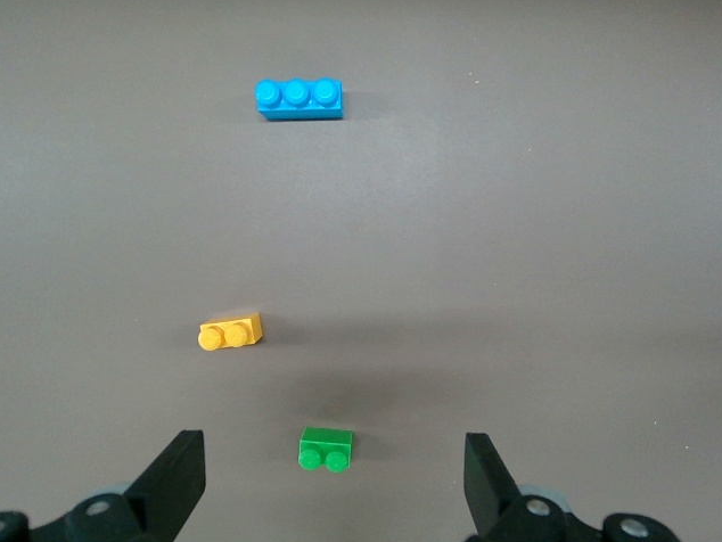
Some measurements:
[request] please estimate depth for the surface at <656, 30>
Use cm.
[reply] 51.1 cm
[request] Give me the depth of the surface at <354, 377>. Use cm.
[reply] 56.1 cm
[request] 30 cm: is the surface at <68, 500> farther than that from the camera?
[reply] Yes
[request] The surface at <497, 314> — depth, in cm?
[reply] 54.8 cm
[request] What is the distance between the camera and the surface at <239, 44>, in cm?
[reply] 52.7 cm
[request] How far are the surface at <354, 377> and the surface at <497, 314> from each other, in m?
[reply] 0.196 m
